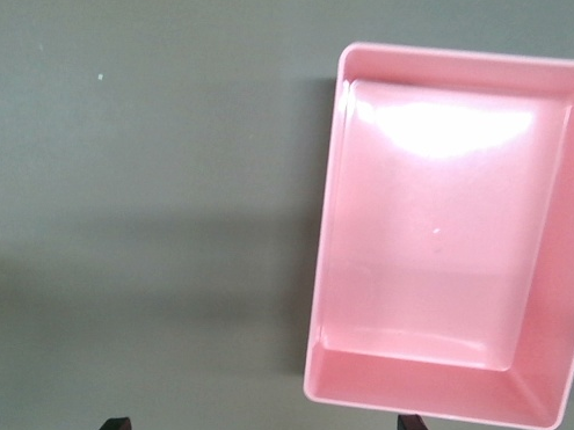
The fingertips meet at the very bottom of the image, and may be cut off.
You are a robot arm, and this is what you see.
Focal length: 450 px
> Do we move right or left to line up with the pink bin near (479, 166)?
Right
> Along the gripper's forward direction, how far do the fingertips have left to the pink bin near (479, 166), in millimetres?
309mm
